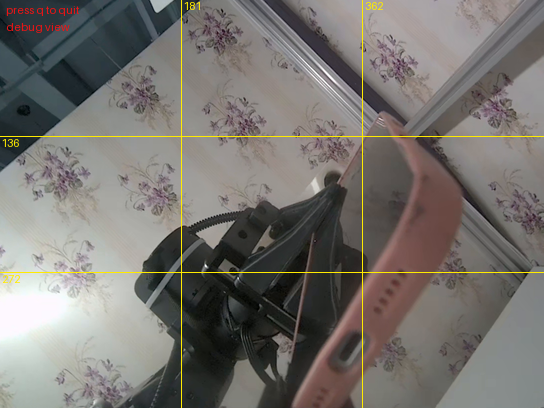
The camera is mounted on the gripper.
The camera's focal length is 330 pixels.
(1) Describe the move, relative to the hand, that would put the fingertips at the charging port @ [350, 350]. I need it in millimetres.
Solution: right by 11 mm, up by 31 mm, back by 11 mm
